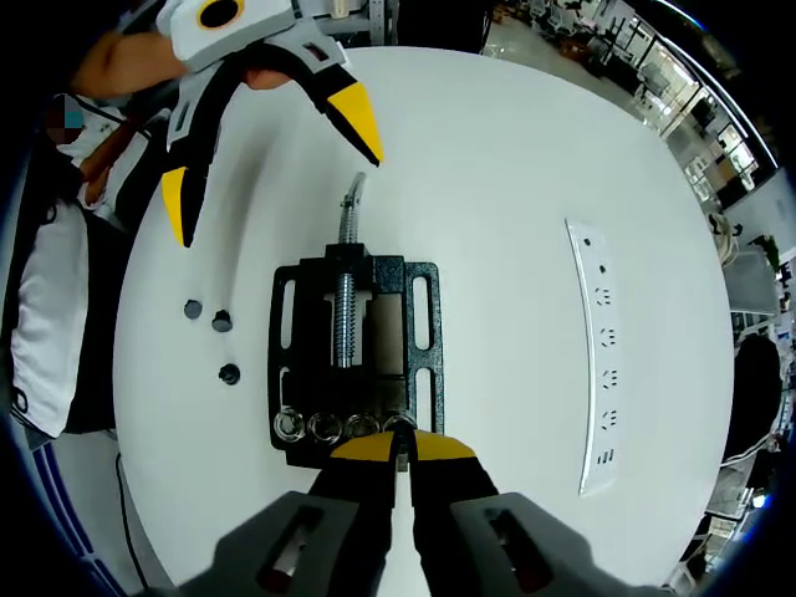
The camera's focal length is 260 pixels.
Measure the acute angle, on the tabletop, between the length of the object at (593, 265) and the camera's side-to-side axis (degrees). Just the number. 89
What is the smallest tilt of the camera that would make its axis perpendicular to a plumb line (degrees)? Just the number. 75
